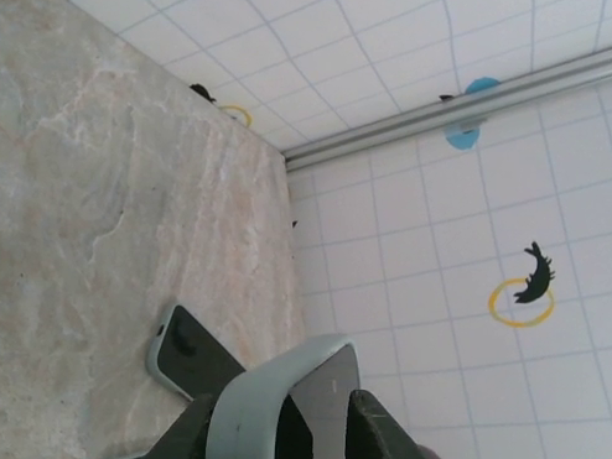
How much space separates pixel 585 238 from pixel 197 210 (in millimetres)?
503

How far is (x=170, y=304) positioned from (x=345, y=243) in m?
0.39

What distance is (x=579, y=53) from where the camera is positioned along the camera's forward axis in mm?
663

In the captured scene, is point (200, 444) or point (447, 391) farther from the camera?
point (447, 391)

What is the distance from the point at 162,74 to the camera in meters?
0.52

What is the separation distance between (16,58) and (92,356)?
0.23 m

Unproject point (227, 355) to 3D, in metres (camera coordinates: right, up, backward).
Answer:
(-0.082, -0.130, -0.492)

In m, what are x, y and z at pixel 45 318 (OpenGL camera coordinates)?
(-0.179, -0.061, -0.320)

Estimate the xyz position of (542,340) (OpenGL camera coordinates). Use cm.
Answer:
(31.2, -14.8, -65.3)

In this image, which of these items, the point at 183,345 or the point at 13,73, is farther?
the point at 183,345

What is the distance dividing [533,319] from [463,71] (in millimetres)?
344

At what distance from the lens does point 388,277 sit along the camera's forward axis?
2.455 ft

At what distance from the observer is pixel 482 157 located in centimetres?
72.5

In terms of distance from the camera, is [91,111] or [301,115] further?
[301,115]

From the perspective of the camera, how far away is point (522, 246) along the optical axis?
2.241 feet

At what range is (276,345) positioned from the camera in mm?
619

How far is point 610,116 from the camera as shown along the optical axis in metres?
0.67

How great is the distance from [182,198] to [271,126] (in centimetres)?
27.7

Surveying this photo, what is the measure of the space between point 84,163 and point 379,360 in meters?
0.52

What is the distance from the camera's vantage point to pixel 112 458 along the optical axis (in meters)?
0.34

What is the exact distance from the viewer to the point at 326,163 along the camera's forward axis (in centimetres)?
82.1

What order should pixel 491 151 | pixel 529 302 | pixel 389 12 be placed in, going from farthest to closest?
pixel 491 151 → pixel 529 302 → pixel 389 12

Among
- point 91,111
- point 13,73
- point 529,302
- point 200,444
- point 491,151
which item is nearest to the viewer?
point 200,444
